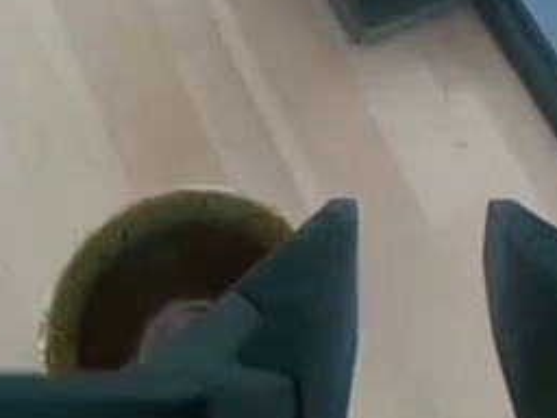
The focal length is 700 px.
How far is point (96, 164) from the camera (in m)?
0.374
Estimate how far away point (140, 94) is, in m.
0.395
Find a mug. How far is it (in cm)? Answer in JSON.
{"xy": [166, 279], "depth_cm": 31.4}
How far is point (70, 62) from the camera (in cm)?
39.5
